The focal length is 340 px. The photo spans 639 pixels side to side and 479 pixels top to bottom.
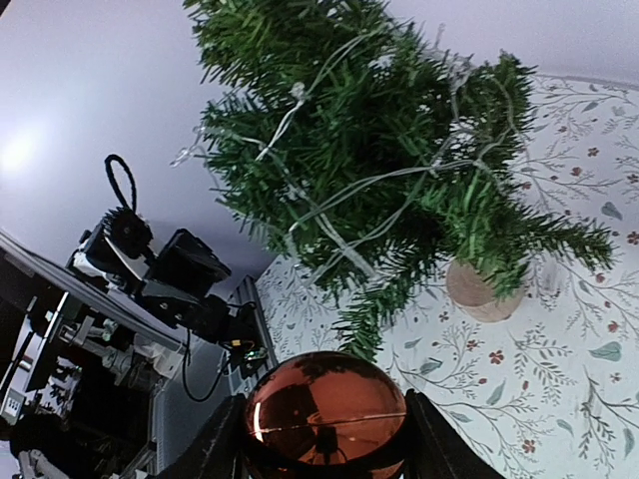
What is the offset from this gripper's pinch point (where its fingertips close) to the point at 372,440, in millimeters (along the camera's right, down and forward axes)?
(10, -6, -25)

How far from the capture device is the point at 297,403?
0.234ft

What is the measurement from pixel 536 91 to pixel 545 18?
131 millimetres

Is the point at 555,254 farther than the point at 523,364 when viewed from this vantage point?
Yes

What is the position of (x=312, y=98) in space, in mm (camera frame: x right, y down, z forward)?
(-5, -76, 176)

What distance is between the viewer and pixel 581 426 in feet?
0.68

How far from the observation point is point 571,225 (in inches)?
12.56

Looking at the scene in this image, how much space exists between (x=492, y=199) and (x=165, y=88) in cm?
69.6

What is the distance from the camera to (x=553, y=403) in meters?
0.24

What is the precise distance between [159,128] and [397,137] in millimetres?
646

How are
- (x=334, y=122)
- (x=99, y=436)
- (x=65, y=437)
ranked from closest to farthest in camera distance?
(x=334, y=122) → (x=65, y=437) → (x=99, y=436)

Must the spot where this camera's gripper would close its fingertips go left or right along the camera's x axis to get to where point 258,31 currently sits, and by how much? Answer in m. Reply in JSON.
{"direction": "left", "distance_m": 0.037}

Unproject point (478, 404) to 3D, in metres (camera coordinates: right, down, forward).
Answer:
(0.164, 0.174, 0.299)

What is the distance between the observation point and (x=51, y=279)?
66.7cm

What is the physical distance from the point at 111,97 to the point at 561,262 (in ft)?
2.73

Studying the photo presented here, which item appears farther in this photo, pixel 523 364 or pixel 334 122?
pixel 523 364

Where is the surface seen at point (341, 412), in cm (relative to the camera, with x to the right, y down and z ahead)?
(0.5, 3.9, 6.9)

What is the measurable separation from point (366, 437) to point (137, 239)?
31.0 centimetres

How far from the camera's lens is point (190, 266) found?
35.4 cm

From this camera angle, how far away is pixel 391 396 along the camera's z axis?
0.244ft

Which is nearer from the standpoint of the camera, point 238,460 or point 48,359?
point 238,460

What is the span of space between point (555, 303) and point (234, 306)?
71.7 centimetres

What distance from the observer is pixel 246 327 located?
68.8cm

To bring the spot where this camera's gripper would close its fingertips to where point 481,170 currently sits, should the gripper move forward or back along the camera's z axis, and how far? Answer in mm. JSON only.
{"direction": "forward", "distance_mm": 71}

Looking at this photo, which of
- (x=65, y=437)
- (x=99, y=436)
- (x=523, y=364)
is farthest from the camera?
(x=99, y=436)

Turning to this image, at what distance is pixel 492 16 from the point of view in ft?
1.54

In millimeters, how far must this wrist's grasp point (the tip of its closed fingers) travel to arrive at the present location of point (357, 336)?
161
